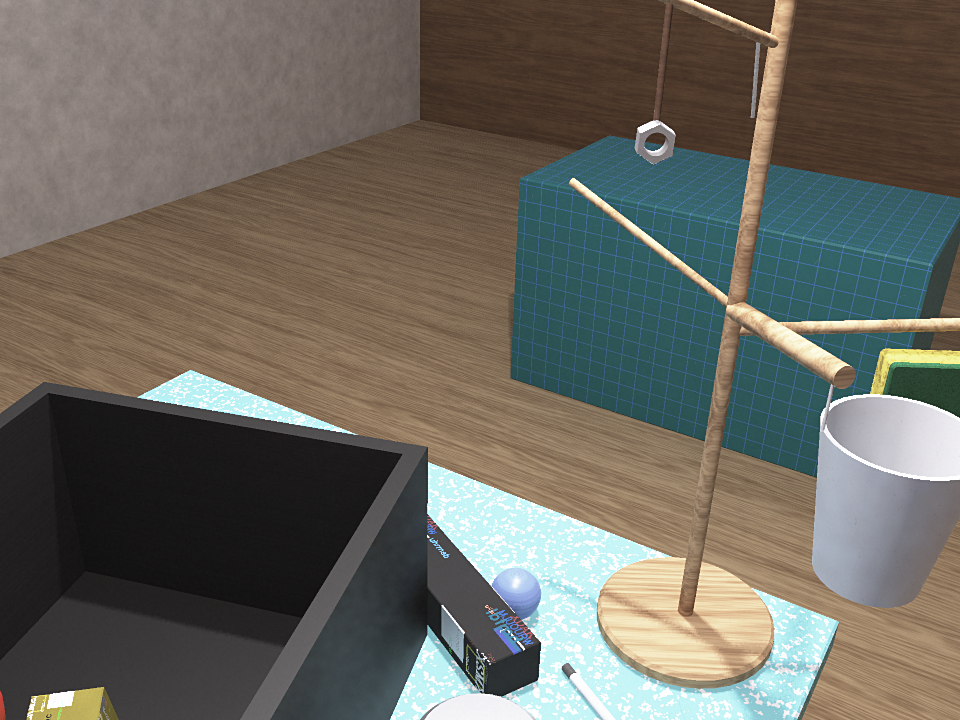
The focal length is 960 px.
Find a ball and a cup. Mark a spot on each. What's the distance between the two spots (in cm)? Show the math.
Ball: pixel (518, 590), depth ≈ 73.0 cm
Cup: pixel (880, 507), depth ≈ 52.6 cm
Difference in the image plane ≈ 21.1 cm
Depth difference = 73.0 - 52.6 = 20.4 cm
Straight-line distance = √(difference in the image plane² + depth difference²) = √(21.1² + 20.4²) = 29.3 cm
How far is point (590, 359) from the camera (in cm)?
226.8
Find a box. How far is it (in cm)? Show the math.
Pixel: (477, 622)
Edges: (437, 637), (492, 589)
Apparent span = √((492 - 437)² + (637 - 589)²) = 73 px
Real span ≈ 5.4 cm
Depth = focal length · real span / apparent span = 960 · 5.4 / 73 = 71.0 cm
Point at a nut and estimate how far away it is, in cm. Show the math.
Pixel: (664, 150)
Edges: (647, 123), (663, 159)
Apparent span = √((663 - 647)² + (159 - 123)²) = 39 px
Real span ≈ 2.1 cm
Depth = focal length · real span / apparent span = 960 · 2.1 / 39 = 51.7 cm
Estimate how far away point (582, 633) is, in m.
0.741
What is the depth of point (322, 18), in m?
3.948
